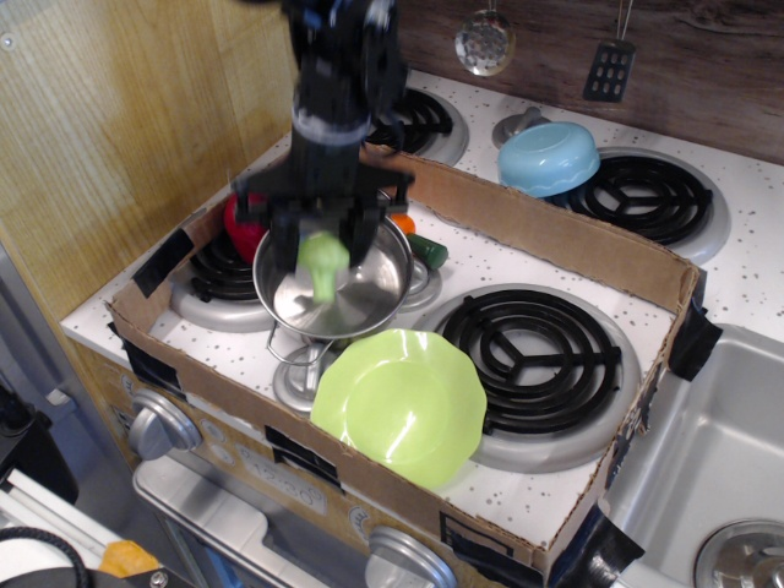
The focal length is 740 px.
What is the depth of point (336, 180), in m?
0.40
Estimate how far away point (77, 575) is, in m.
0.27
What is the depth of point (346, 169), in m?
0.40
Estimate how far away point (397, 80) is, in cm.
36.9
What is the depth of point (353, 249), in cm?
44.5
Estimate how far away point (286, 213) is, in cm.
41.6
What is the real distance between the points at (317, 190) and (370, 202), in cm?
3.7
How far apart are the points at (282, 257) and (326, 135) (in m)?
0.09
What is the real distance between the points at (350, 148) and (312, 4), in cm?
10.5
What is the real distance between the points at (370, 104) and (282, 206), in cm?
8.8
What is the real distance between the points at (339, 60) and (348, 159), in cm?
5.5
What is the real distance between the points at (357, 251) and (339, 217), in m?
0.03
